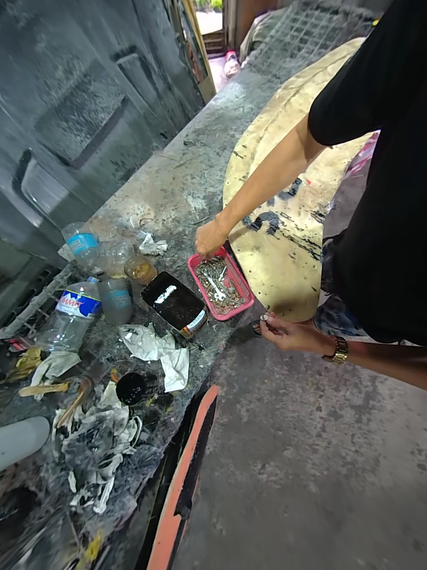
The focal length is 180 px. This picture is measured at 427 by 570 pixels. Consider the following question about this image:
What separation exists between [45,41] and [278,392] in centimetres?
216.6

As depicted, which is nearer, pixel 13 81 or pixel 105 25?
pixel 13 81

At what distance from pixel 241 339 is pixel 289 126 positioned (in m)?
1.11

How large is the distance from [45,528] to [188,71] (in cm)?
238.6

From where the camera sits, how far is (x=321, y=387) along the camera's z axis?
3.858ft

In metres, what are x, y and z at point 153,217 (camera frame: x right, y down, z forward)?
(-0.230, -0.258, 0.691)

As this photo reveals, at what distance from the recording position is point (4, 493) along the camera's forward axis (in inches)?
17.82

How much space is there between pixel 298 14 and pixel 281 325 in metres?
1.64

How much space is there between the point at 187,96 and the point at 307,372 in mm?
2281

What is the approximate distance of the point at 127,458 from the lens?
44.6 centimetres

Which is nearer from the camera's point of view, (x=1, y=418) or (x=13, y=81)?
(x=1, y=418)

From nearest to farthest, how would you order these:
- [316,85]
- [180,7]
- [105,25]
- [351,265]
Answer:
[351,265] < [316,85] < [105,25] < [180,7]

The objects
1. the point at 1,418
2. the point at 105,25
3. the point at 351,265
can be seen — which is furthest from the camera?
the point at 105,25

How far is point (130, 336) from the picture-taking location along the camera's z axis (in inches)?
22.31

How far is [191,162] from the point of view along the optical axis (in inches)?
29.74

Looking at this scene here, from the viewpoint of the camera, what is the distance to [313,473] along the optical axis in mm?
1059

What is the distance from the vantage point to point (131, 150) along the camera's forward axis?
1.25m

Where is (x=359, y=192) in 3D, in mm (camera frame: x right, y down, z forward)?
(1310, -828, 1619)

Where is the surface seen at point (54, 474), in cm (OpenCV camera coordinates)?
(-39.3, 46.8, 44.6)

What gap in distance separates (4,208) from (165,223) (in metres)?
0.81

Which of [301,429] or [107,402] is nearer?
[107,402]

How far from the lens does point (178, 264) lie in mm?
626

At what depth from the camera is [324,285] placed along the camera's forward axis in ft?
2.52
